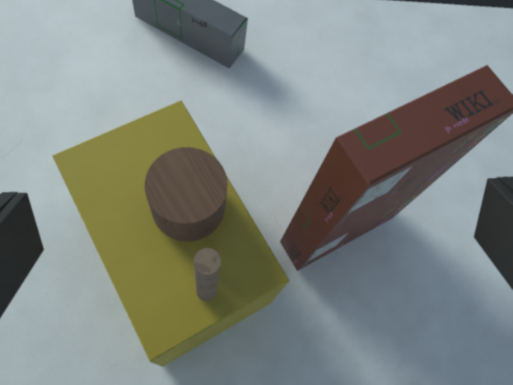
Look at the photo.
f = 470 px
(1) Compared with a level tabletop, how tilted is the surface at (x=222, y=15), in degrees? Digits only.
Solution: 0
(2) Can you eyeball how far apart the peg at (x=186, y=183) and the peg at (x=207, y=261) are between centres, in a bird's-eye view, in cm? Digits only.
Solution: 3.3
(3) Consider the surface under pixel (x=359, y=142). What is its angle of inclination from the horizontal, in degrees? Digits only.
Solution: 0
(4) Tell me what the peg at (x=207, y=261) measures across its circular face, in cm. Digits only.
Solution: 0.7
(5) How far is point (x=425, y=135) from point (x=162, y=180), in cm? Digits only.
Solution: 8.4
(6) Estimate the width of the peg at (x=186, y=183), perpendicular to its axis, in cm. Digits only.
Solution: 2.8
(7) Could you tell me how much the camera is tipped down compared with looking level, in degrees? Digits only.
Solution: 67
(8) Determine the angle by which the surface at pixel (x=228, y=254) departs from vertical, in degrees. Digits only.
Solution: 90
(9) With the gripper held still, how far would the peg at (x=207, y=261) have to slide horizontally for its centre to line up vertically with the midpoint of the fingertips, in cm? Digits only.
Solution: 1.3
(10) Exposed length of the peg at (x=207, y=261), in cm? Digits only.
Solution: 4.5
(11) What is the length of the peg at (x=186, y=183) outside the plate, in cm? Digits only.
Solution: 2.2
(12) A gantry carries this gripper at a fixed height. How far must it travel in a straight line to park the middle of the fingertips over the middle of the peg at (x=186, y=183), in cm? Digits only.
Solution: 3.2
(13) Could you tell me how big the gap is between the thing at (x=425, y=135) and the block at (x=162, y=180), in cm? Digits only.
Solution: 1.9
